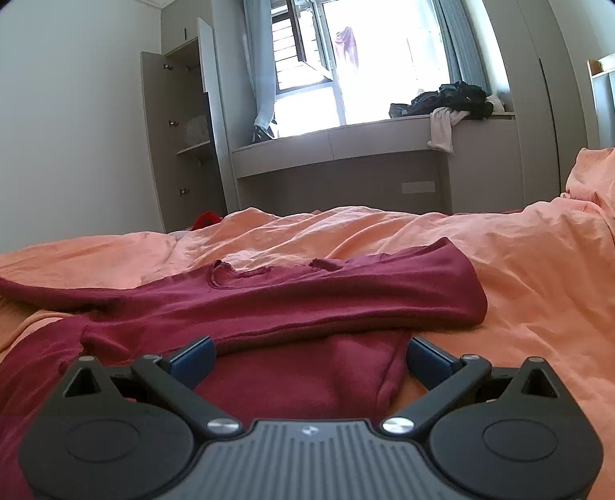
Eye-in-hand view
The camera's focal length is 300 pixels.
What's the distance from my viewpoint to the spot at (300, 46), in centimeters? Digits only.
167.3
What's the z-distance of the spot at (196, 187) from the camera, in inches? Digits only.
90.5
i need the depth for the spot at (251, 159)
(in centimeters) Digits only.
190.8
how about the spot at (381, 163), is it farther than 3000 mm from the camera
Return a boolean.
False
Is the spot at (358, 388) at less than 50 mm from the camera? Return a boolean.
False
